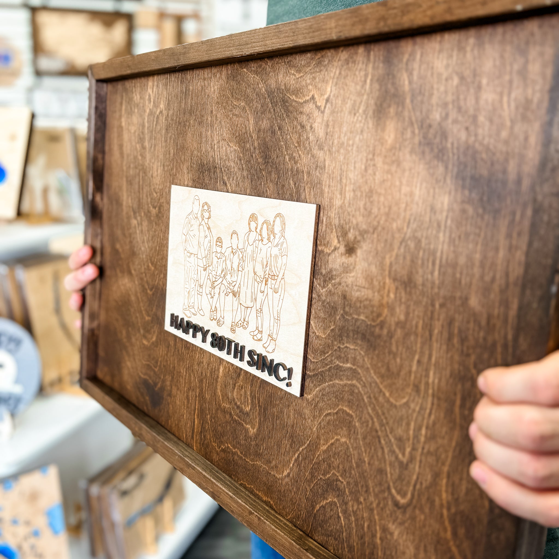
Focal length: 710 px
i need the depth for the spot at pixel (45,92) 237.9 cm
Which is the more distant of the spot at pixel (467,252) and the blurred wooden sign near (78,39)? The blurred wooden sign near (78,39)
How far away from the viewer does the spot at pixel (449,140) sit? 71.4 cm
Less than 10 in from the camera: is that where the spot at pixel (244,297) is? No
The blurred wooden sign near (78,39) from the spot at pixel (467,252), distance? 196.9 cm
